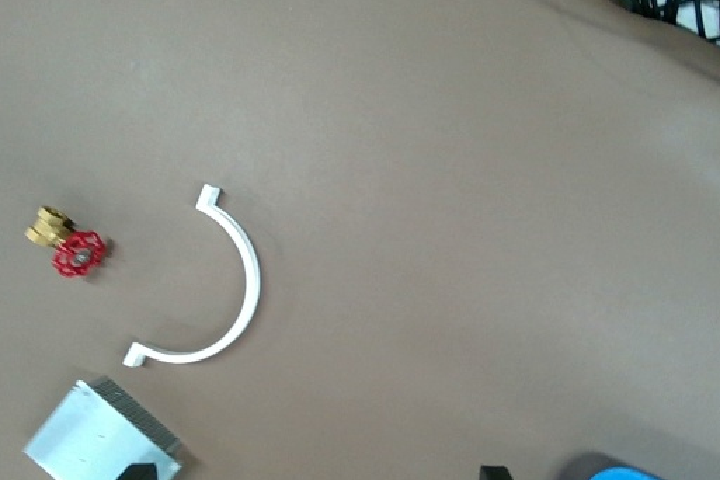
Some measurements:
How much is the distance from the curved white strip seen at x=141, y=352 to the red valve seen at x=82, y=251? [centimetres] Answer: 11.3 centimetres
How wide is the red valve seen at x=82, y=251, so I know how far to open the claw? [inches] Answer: 1.9 inches
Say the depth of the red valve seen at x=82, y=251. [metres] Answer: 0.522 metres
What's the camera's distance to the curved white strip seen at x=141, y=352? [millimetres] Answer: 540 millimetres
